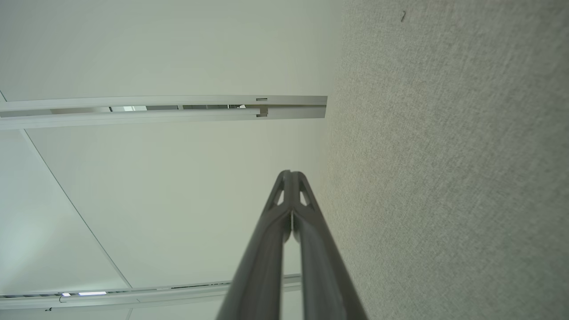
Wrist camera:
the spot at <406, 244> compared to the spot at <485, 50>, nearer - the spot at <485, 50>
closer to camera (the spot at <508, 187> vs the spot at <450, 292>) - the spot at <508, 187>
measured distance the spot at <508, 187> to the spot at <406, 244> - 10.6 cm
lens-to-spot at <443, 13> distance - 14.8 cm
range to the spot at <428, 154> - 16.7 cm
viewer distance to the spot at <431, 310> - 16.7 cm
